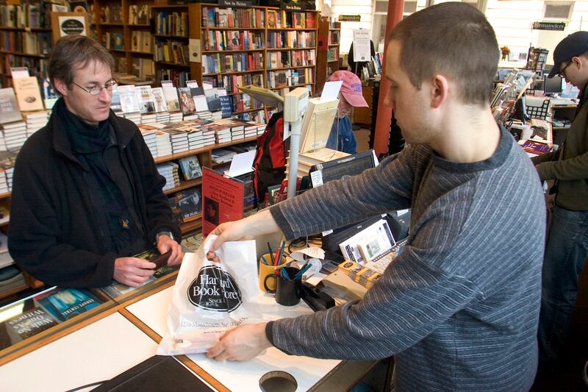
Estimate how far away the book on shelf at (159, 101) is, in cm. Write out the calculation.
Endpoints: (157, 87), (161, 112)
Actual span: about 22.5 cm
Span in the image = sqrt((161 - 157)^2 + (112 - 87)^2) = 25 px
Focal length: about 400 px
Distance from the camera = focal length * actual span / span in the image = 400 * 22.5 / 25 = 360.0 cm
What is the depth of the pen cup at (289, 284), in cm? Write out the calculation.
Endpoints: (290, 266), (286, 306)
Actual span: about 12.1 cm
Span in the image = sqrt((290 - 286)^2 + (306 - 266)^2) = 40 px
Distance from the camera = focal length * actual span / span in the image = 400 * 12.1 / 40 = 121.0 cm
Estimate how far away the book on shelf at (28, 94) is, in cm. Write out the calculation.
Endpoints: (24, 77), (31, 111)
Actual span: about 24.6 cm
Span in the image = sqrt((31 - 24)^2 + (111 - 77)^2) = 35 px
Distance from the camera = focal length * actual span / span in the image = 400 * 24.6 / 35 = 281.1 cm
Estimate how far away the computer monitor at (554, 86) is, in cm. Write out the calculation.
Endpoints: (543, 85), (562, 85)
Actual span: about 27.3 cm
Span in the image = 562 - 543 = 19 px
Distance from the camera = focal length * actual span / span in the image = 400 * 27.3 / 19 = 574.7 cm
